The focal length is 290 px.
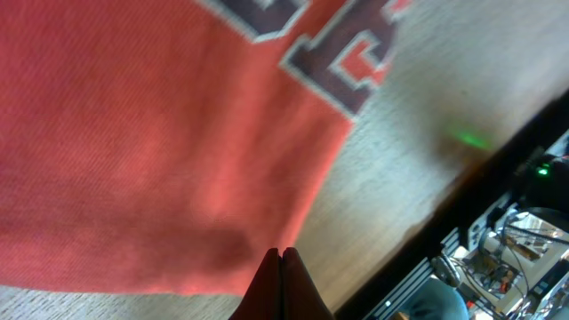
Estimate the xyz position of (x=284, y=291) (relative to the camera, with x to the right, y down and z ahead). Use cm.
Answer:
(0.0, 3.0, 6.7)

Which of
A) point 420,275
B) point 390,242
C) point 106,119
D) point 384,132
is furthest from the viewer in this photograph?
point 420,275

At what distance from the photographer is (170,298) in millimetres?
166

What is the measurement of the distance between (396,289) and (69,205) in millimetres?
302

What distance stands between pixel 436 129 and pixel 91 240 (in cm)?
22.9

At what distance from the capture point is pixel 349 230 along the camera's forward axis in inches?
9.06

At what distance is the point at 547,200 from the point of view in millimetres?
294

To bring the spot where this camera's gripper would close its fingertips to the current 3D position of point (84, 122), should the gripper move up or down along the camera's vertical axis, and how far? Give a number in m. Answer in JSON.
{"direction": "up", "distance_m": 0.045}

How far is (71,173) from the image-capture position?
0.288ft

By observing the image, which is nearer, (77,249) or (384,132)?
(77,249)

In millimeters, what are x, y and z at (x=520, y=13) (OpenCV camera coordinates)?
(171, -107, 208)

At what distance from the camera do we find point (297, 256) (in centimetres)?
8.6

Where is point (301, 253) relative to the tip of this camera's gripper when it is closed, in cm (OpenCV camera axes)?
(1.3, 3.4, 11.6)

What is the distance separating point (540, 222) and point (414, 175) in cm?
19.9

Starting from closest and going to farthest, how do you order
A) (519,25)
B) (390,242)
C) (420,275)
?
1. (519,25)
2. (390,242)
3. (420,275)

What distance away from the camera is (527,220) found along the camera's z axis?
0.32 meters

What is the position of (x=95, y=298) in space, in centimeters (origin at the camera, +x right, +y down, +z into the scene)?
(-9.3, 6.7, 14.0)

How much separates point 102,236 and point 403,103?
17.9cm

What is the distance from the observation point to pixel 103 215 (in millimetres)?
99

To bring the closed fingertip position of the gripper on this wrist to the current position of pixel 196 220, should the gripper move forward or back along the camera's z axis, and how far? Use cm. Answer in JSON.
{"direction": "forward", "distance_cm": 2.5}

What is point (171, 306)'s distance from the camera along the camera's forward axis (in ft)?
0.56

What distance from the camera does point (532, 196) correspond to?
0.988ft

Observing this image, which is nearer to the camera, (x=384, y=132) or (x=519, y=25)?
(x=384, y=132)

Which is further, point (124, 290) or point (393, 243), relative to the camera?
point (393, 243)

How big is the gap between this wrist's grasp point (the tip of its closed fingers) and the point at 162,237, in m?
0.05

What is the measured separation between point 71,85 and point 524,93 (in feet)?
1.16

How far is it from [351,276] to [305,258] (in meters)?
0.08
